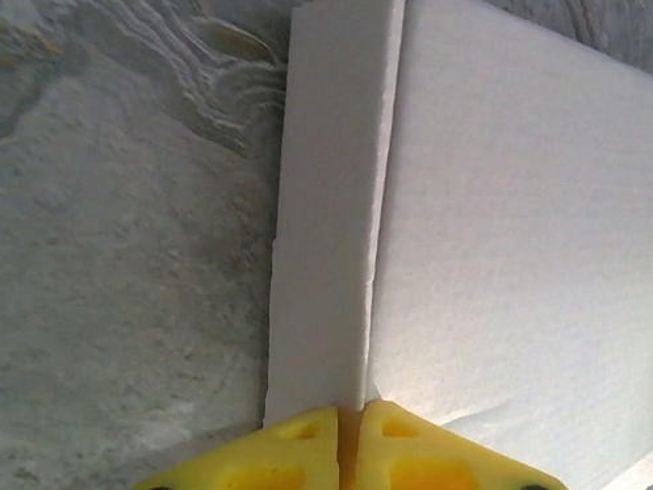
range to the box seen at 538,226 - 4.4 inches
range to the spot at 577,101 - 4.4 inches
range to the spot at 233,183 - 3.9 inches
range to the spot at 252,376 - 4.3 inches
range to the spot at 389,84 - 3.1 inches
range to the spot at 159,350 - 3.8 inches
